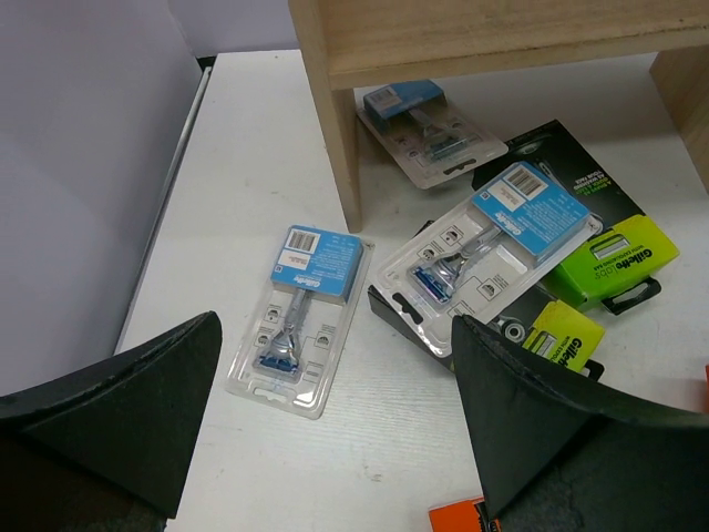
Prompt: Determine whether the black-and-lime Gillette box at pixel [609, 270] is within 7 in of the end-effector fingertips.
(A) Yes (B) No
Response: B

